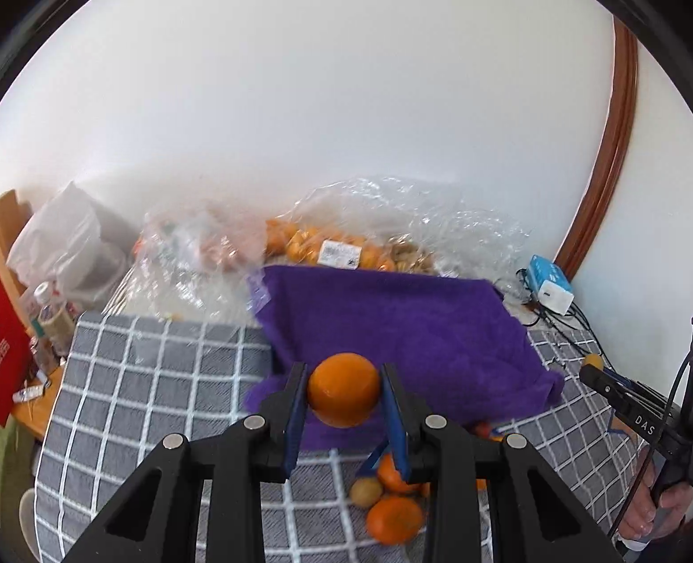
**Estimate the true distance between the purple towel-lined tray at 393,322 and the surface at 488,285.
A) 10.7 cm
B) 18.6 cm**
B

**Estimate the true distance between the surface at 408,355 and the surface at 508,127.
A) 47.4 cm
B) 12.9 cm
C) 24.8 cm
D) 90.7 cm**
A

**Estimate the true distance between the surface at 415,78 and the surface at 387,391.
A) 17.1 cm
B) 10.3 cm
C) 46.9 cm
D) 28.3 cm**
C

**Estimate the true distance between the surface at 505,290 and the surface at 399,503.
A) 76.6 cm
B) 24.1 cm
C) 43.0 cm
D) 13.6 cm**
C

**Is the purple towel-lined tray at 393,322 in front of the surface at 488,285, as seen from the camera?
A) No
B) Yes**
B

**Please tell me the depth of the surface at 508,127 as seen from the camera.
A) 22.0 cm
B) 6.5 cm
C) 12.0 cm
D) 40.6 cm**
D

